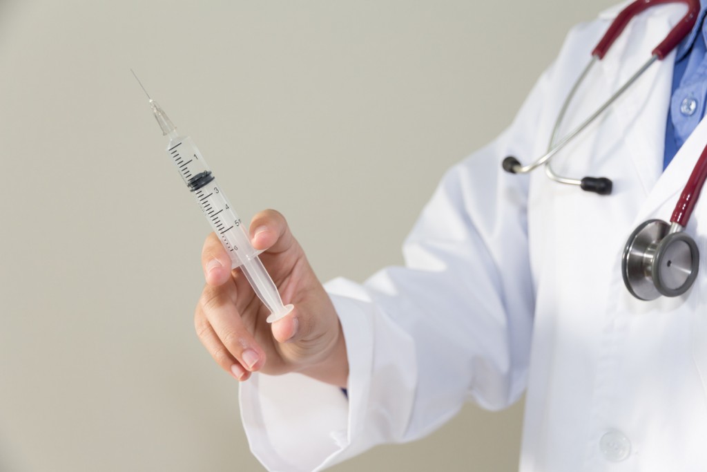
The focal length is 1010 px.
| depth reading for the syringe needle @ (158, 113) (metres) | 0.531 |
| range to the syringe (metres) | 0.556 |
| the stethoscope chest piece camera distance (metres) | 0.531 |
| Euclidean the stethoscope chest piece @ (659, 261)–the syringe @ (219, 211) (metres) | 0.237 |
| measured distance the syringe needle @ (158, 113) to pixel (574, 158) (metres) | 0.281 |
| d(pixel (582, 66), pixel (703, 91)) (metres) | 0.129 |
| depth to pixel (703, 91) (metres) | 0.588 |
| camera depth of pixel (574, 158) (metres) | 0.663 |
